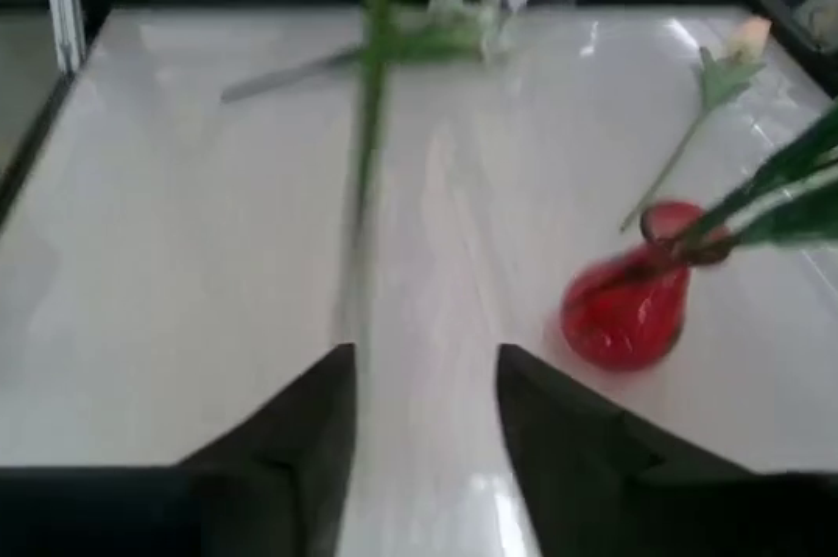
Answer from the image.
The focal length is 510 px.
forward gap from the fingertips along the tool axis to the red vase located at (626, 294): 16.0 centimetres
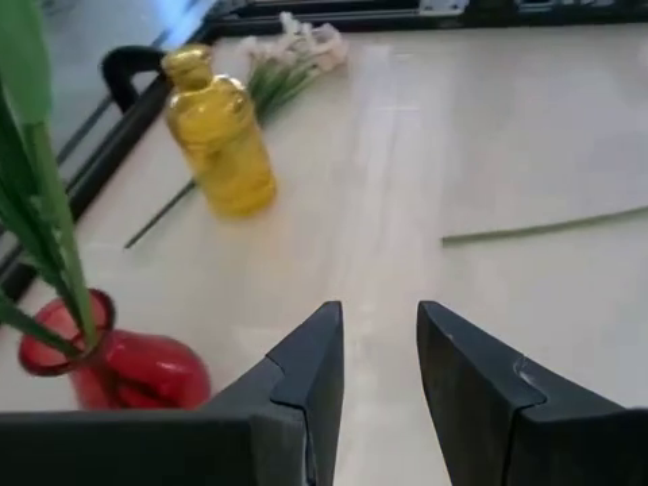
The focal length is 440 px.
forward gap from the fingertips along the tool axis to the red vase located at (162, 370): 9.0 centimetres
